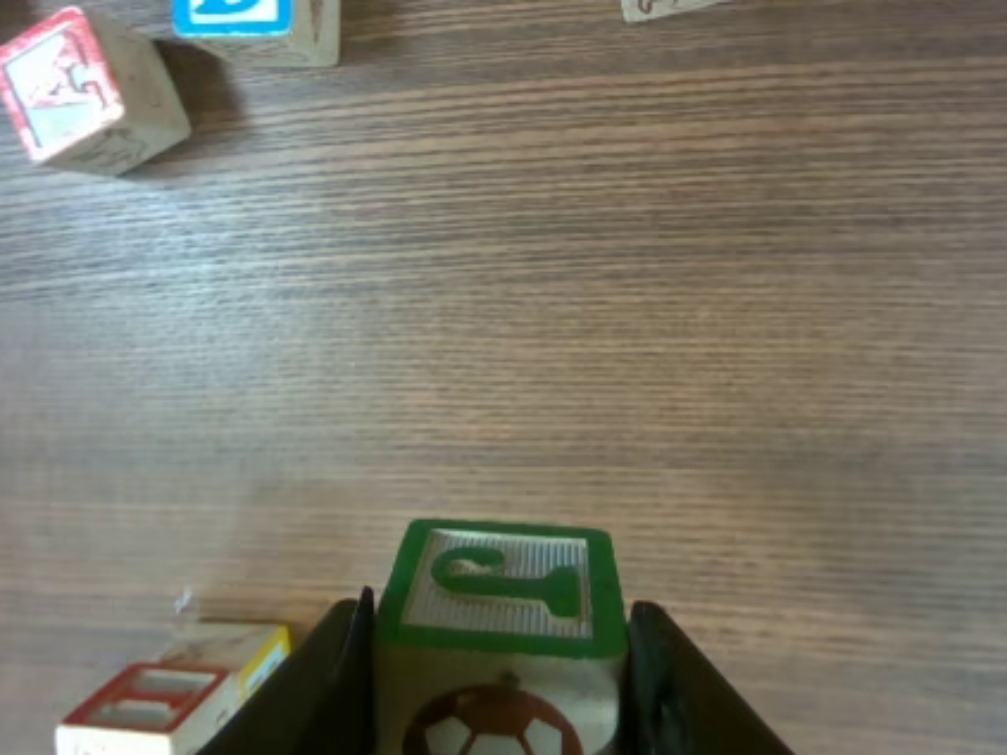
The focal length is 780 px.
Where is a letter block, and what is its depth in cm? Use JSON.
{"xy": [498, 622], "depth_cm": 9.0}
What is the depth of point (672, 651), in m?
0.077
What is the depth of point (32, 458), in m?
0.236
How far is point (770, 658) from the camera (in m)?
0.205
